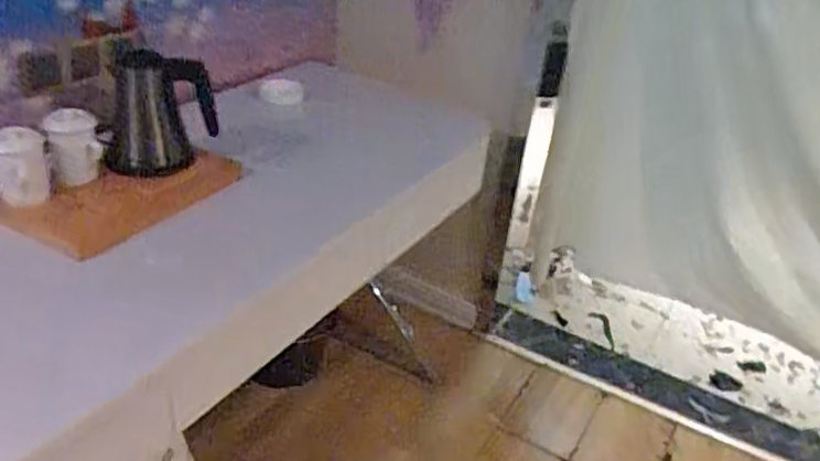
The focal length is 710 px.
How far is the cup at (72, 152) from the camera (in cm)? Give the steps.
Edge pixels: (63, 108), (86, 184)
Real size ≈ 13.3 cm
Size in the image = √((86 − 63)² + (184 − 108)²) = 79 px
Depth = focal length × real size / size in the image = 710 × 13.3 / 79 = 119.5 cm
